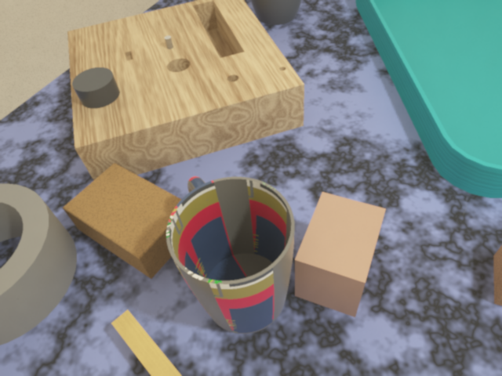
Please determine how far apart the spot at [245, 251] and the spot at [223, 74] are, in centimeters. Around 17 centimetres.
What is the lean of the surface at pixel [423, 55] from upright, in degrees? Around 90 deg.
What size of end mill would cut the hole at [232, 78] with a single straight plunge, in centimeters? Around 1 centimetre.
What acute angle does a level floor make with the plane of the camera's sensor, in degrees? Around 40 deg.
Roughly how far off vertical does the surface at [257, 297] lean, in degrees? Around 3 deg.
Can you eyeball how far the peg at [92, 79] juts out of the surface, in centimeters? Around 2 centimetres.
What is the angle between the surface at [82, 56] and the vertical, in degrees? Around 90 deg.
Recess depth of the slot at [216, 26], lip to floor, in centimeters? Around 3 centimetres.
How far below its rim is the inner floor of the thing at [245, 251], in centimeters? Around 8 centimetres.
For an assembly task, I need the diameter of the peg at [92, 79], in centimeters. Around 4 centimetres.
